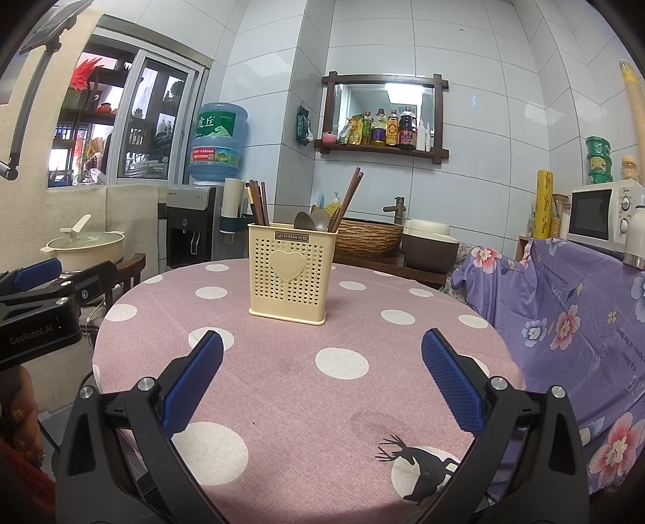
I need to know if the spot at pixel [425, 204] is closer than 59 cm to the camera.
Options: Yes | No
No

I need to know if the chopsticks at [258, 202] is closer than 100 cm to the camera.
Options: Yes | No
Yes

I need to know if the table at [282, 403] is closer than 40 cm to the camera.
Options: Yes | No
Yes

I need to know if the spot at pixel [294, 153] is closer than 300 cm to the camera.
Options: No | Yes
Yes

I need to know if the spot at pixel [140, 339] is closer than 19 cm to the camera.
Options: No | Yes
No

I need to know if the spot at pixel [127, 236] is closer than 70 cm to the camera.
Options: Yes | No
No

